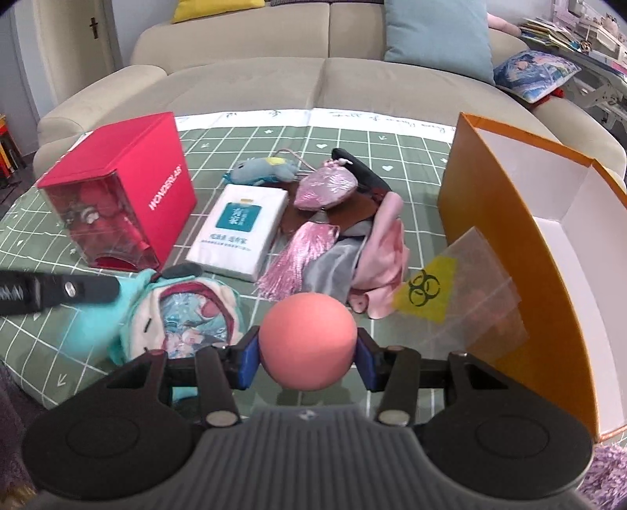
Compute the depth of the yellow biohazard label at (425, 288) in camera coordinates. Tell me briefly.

The z-distance from the camera to the yellow biohazard label at (425, 288) is 202mm.

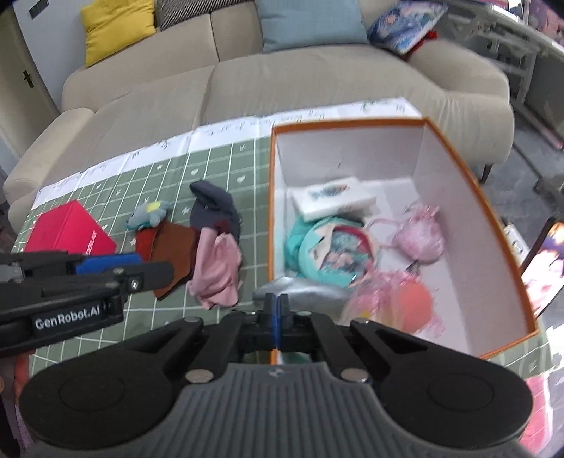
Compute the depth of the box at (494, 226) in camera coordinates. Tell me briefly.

The z-distance from the camera to the box at (494, 226) is 175mm.

